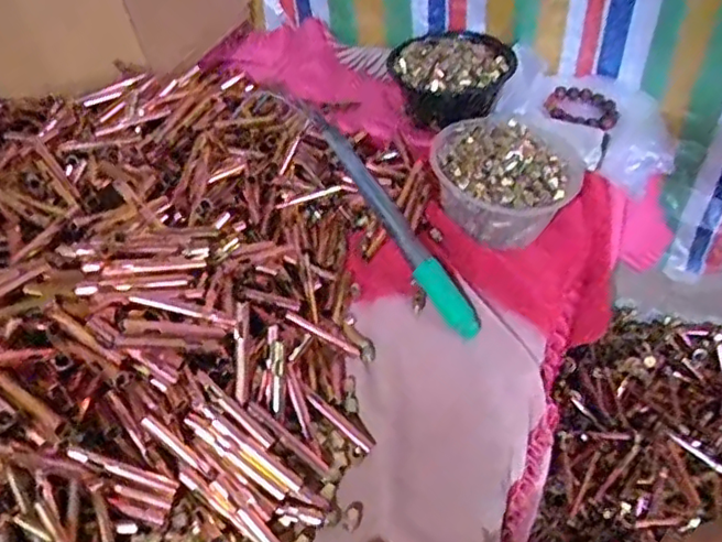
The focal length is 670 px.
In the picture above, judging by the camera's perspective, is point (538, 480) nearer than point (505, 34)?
Yes

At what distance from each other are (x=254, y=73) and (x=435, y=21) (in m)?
0.277

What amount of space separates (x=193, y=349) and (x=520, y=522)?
1.028 feet

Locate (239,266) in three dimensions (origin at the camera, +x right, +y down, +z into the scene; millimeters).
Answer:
(-110, -4, 613)

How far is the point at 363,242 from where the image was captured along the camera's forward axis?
30.03 inches

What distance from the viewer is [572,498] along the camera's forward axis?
0.878 metres

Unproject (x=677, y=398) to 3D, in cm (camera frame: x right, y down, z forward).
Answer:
(48.0, 19.3, 102.3)

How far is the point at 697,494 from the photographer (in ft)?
2.944

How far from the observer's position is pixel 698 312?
46.91 inches

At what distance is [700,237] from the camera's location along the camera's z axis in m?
1.046

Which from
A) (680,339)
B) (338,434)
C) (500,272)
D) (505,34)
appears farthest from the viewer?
(680,339)

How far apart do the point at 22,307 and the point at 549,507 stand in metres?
0.676

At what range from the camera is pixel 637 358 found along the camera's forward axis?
1.061 m

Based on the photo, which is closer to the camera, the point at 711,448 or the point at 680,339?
the point at 711,448

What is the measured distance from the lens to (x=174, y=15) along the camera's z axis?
3.254 feet

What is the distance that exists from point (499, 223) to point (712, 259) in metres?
0.556

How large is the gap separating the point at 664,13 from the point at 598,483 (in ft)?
1.921

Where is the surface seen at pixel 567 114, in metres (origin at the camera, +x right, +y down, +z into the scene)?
(0.274, -0.208, 0.895)

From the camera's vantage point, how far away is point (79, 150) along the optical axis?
74.2 centimetres

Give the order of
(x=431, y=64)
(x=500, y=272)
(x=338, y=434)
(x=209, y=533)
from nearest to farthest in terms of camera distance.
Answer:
(x=209, y=533), (x=338, y=434), (x=500, y=272), (x=431, y=64)

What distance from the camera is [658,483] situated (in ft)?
2.931

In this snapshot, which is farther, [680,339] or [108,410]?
[680,339]

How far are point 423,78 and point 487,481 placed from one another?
1.675 ft
